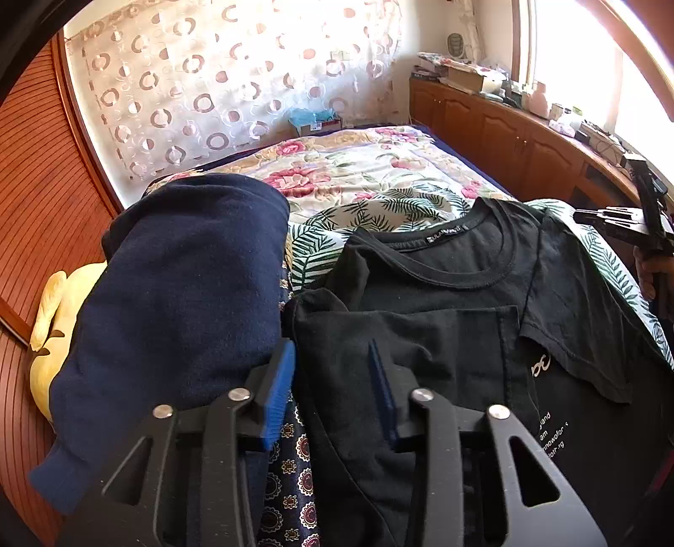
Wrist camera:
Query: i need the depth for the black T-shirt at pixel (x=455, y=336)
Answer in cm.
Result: Somewhere near 19cm.
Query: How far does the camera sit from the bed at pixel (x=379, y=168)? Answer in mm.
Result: Around 899mm.
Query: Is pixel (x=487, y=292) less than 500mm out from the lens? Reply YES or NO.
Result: YES
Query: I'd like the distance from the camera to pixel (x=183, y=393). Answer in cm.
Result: 10cm.
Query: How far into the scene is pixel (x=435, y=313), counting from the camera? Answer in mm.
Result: Estimated at 197mm.
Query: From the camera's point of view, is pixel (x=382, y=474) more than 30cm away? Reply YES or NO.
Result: NO
